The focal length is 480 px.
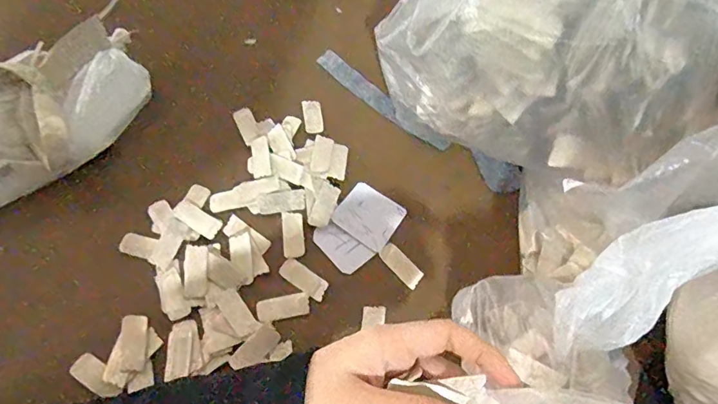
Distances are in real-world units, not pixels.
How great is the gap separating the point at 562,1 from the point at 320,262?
0.875 ft

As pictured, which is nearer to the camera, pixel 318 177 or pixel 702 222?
pixel 702 222

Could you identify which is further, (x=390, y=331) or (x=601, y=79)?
(x=601, y=79)

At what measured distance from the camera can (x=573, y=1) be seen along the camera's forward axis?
33.2 centimetres

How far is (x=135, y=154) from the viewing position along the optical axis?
0.455 meters

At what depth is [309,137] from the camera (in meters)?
0.453

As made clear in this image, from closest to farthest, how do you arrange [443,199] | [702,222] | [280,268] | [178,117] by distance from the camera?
[702,222], [280,268], [443,199], [178,117]

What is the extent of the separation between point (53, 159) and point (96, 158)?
0.109 feet

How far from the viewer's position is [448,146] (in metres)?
0.462

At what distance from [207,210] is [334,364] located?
0.217 meters

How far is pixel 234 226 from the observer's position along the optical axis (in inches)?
16.01

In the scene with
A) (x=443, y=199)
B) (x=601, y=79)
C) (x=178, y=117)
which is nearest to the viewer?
(x=601, y=79)

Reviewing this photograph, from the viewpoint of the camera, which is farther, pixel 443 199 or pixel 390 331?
pixel 443 199

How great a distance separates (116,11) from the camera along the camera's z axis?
17.63 inches

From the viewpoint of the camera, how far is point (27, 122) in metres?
0.412

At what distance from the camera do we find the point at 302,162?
0.436m

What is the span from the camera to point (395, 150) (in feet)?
1.498

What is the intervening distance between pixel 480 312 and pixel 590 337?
0.261 ft

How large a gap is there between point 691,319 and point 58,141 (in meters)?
0.489

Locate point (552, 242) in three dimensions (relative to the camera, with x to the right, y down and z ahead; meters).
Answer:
(0.158, 0.033, 0.394)

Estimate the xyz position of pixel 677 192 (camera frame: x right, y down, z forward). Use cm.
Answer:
(19.3, -0.6, 29.2)

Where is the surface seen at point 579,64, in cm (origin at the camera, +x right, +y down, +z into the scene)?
(15.5, -9.7, 33.8)

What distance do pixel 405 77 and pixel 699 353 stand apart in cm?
29.7
